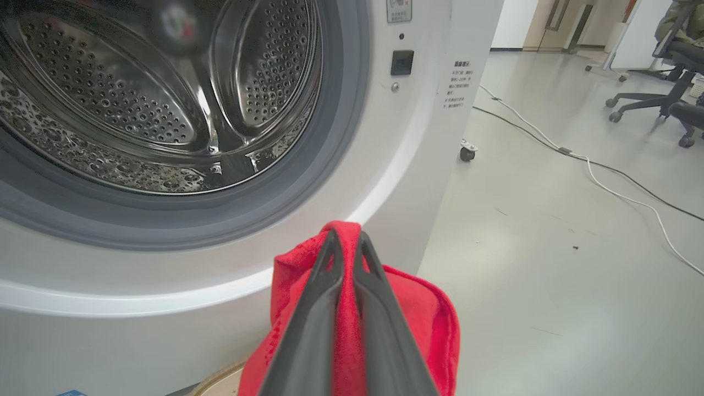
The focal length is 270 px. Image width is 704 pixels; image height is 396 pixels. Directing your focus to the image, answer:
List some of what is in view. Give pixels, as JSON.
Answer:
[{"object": "office chair", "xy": [675, 91]}, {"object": "red clothes", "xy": [417, 308]}]

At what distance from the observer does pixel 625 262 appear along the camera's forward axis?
69.2cm

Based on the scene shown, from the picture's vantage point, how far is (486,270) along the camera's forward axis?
65.8 centimetres

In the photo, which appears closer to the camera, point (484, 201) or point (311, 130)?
point (311, 130)

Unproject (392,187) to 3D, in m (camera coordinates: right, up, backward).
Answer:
(0.041, 0.028, -0.287)

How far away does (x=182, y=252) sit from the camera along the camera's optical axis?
251 millimetres

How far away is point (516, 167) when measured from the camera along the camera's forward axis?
1031mm

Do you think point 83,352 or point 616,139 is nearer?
point 83,352

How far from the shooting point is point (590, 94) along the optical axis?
1886mm

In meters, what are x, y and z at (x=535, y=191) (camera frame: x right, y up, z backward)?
(0.628, 0.078, -0.920)

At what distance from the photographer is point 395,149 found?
10.70 inches

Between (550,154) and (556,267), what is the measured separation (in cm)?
68.1

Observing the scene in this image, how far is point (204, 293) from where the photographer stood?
0.926 ft

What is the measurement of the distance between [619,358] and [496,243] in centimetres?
33.2

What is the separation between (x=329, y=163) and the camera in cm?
25.5

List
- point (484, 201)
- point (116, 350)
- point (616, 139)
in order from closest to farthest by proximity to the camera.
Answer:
point (116, 350)
point (484, 201)
point (616, 139)

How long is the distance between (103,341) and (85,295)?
2.40 inches

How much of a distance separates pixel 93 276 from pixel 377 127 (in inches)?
11.25
